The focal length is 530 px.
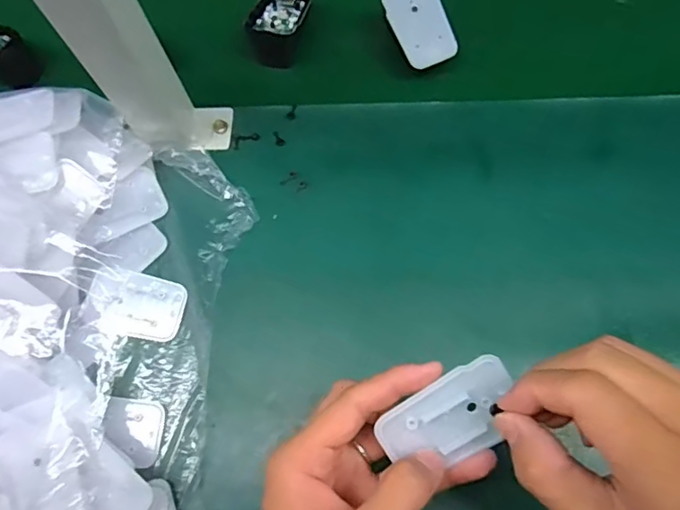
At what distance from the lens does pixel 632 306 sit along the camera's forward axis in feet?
1.204

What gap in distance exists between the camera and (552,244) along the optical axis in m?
0.388

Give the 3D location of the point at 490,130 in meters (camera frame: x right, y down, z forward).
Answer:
(0.117, -0.097, 0.412)

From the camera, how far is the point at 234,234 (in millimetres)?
400

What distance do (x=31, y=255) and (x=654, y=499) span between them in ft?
1.261

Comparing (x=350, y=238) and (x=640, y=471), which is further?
(x=350, y=238)

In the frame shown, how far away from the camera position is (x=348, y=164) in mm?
413

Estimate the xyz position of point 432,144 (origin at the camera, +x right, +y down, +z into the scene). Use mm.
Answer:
(71, -85, 409)

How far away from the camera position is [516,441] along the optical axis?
0.222 meters

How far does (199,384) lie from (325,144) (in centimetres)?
20.3

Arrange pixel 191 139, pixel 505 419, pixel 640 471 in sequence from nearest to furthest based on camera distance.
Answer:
pixel 640 471 < pixel 505 419 < pixel 191 139

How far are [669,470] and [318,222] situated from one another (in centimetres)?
27.6

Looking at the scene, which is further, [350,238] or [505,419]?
[350,238]

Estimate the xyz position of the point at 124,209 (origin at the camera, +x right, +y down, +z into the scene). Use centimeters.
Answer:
(-16.0, -3.4, 39.8)

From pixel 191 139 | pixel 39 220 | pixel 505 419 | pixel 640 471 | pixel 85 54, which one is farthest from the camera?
pixel 191 139

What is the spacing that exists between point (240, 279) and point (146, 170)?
117 mm

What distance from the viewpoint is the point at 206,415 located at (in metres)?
0.359

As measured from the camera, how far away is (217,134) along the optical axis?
438 mm

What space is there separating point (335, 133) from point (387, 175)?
0.184ft

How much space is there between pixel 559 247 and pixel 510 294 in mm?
52

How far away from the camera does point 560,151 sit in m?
0.410

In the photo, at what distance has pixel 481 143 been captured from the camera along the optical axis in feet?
1.343
